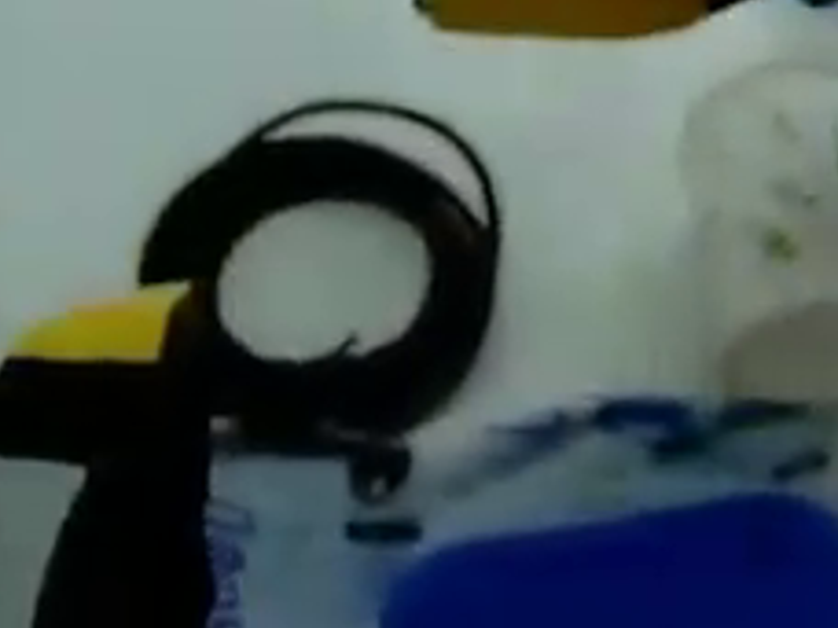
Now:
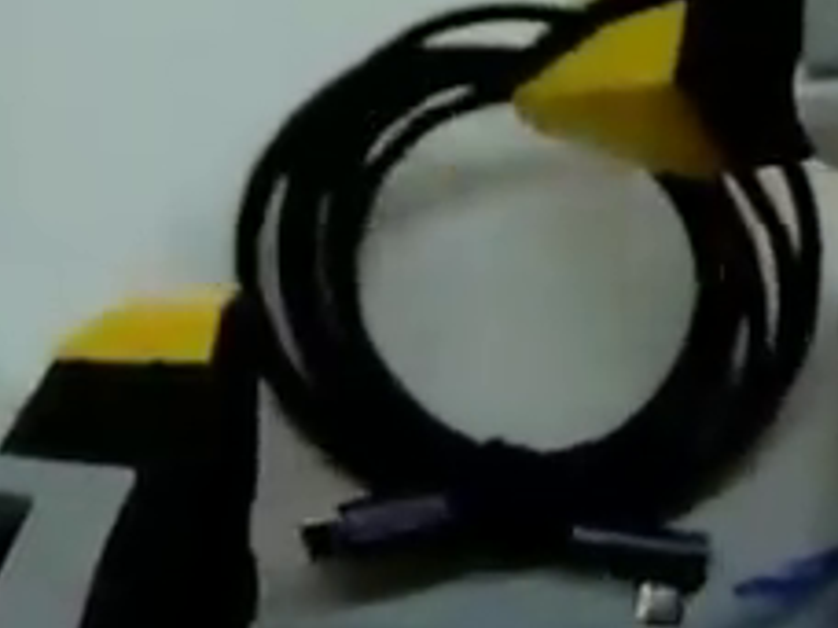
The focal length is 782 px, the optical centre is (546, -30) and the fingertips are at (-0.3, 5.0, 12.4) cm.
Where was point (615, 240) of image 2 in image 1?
[404, 252]
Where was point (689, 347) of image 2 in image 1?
[422, 314]
